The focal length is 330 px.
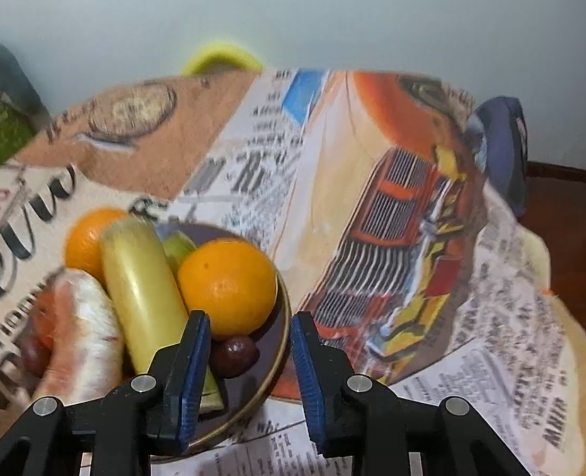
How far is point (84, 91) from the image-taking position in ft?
3.629

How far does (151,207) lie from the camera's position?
30.5 centimetres

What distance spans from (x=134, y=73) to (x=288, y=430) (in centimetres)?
134.3

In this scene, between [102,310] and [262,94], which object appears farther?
[262,94]

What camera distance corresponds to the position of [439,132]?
1.093 ft

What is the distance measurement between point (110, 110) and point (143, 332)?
1.294ft

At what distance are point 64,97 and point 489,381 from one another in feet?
5.386

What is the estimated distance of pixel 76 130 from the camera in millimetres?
372

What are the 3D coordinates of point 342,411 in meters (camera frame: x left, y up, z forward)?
(-0.014, -0.044, 0.075)

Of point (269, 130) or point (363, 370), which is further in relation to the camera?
point (269, 130)

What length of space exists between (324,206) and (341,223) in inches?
0.85

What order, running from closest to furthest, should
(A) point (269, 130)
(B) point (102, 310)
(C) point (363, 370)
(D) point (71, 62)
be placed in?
(B) point (102, 310)
(C) point (363, 370)
(A) point (269, 130)
(D) point (71, 62)

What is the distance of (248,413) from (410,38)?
4.055ft

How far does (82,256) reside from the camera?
18.2 centimetres

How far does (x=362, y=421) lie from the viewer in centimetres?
7.1

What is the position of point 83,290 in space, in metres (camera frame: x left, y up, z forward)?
(0.110, -0.028, 0.147)

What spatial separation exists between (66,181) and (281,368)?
0.316 m

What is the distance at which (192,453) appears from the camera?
0.143m

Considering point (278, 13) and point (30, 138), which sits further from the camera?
point (30, 138)

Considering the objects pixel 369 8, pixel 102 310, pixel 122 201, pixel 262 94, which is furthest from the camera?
pixel 369 8

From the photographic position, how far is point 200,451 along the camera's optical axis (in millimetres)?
144

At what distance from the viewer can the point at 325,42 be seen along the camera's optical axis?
3.326 feet

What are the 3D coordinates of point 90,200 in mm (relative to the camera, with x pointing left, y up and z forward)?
(222, 43, 312)
